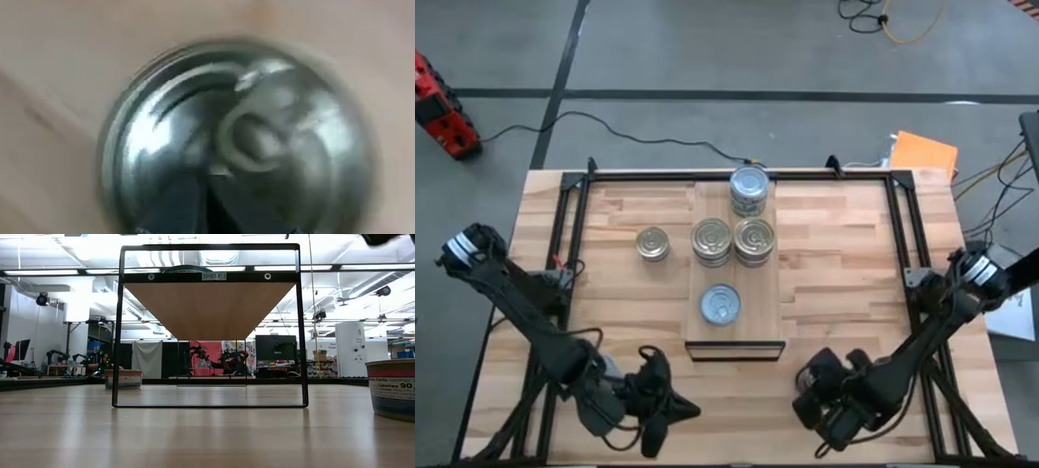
The z-distance from the camera to the tin at pixel (238, 154) is 154 mm.
The Euclidean distance from the tin at pixel (238, 154) to the spot at (329, 66) measures 55 mm.
The depth of the spot at (242, 28) is 177 mm.
The real-world distance between the spot at (352, 90) and the spot at (362, 1) is approximately 35 mm.
The scene depth at the spot at (362, 1) is 176 mm.
